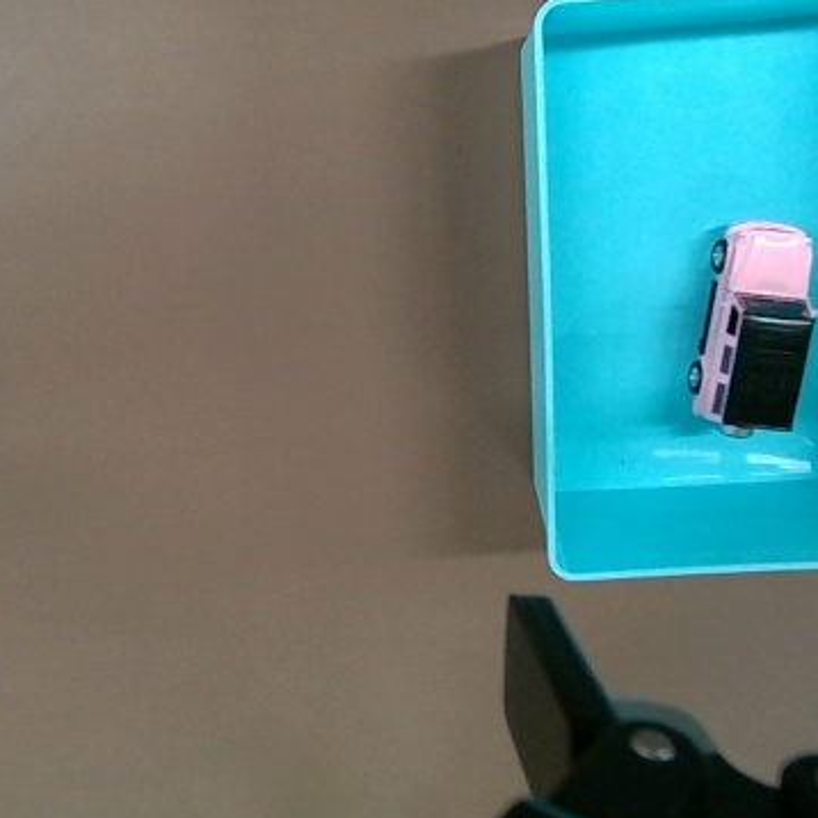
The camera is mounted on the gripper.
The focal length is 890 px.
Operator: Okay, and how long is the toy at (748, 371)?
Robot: 0.132 meters
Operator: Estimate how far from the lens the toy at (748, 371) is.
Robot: 0.521 meters
